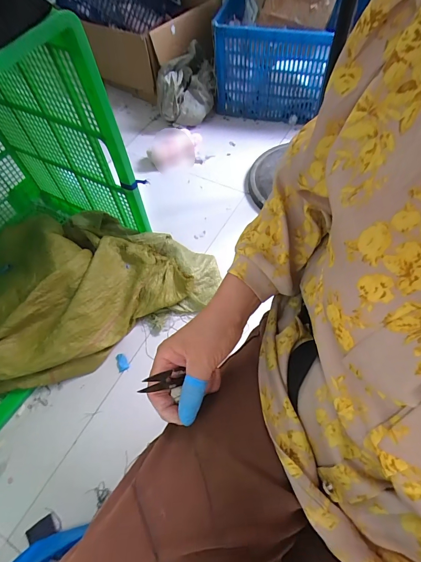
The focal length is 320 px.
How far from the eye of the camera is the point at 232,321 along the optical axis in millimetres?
326

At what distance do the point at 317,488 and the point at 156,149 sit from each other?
1322 mm

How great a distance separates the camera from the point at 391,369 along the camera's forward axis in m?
0.199

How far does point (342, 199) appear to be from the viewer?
0.222 metres

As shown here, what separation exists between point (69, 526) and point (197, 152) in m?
1.295

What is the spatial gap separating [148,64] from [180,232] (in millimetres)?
932

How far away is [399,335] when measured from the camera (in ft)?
0.643

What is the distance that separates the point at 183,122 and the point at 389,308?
4.910 ft

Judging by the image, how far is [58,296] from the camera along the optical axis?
87.1 centimetres

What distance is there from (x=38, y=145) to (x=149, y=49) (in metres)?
0.832

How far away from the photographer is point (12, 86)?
811 mm

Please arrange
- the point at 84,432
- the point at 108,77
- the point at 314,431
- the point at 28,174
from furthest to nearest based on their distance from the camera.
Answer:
the point at 108,77, the point at 28,174, the point at 84,432, the point at 314,431

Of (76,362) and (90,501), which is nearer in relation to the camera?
(90,501)

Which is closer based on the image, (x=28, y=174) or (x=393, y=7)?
(x=393, y=7)

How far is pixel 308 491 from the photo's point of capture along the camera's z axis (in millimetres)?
286

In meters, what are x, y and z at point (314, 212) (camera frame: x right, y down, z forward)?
(0.119, -0.078, 0.364)

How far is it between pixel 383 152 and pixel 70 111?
0.778 meters

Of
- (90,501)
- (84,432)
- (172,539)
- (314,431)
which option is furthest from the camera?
(84,432)

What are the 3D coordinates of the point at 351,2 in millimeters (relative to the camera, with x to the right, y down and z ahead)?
(343, -678, 775)

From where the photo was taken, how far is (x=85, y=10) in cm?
147.0

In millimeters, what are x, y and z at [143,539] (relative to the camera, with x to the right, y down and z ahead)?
(-48, 185, 228)

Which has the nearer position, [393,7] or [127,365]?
[393,7]

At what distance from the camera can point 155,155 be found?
1.347m
